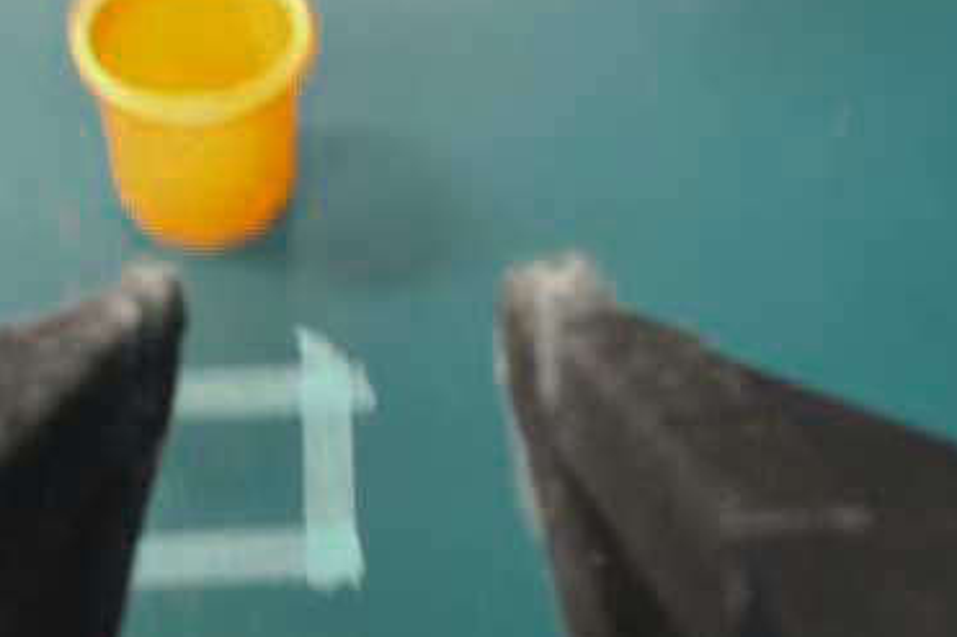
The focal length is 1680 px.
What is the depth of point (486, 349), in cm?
42.5
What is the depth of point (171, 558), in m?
0.381
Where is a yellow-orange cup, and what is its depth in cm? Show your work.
Location: (194, 37)
Opposite edges: (105, 121), (313, 53)
Size in pixels = √((313 − 105)² + (121 − 53)²) = 219 px
Actual size ≈ 5.3 cm
Distance = focal length × actual size / size in pixels = 1680 × 5.3 / 219 = 40.7 cm
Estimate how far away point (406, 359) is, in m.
0.421
